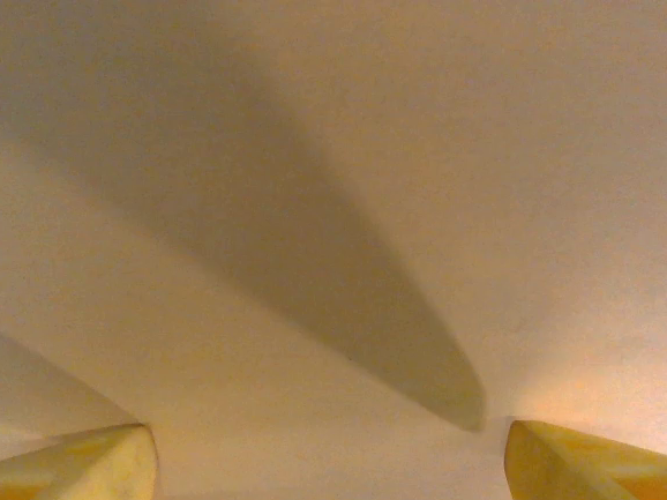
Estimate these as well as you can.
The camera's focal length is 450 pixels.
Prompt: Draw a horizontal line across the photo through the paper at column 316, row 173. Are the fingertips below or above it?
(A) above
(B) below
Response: B

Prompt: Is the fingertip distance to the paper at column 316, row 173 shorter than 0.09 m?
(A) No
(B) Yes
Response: B

